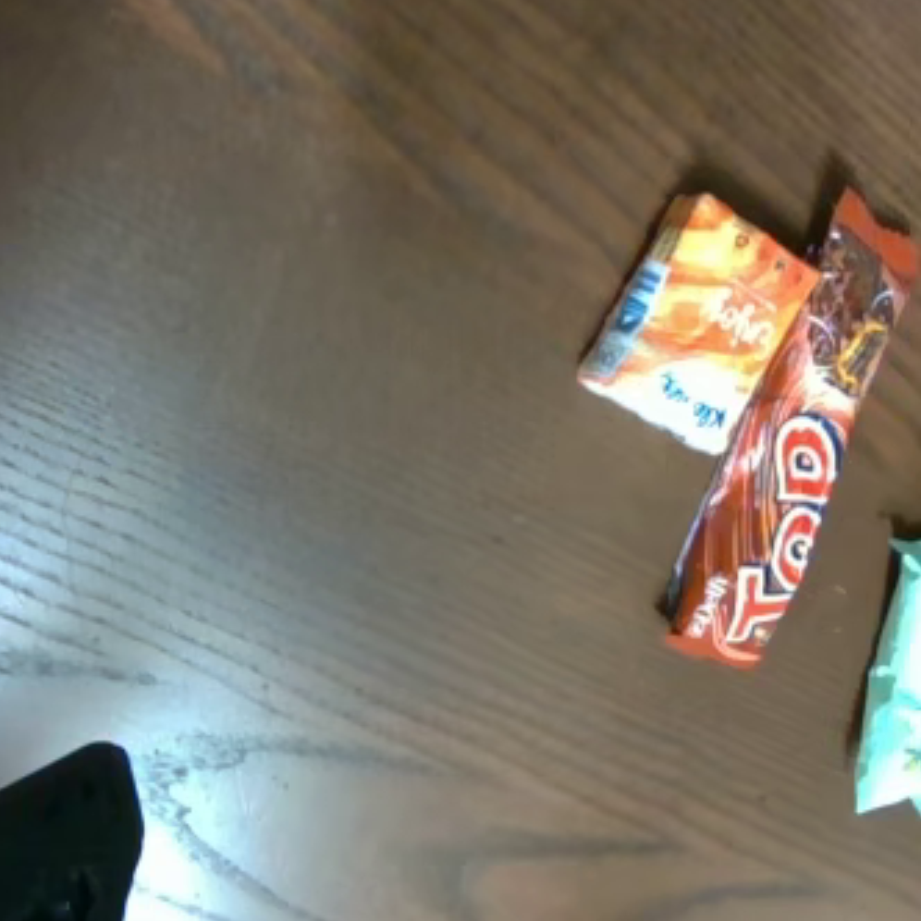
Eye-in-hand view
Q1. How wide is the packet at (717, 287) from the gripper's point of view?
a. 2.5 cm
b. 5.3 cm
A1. b. 5.3 cm

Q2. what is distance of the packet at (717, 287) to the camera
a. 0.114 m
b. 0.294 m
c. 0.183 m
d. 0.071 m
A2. b. 0.294 m

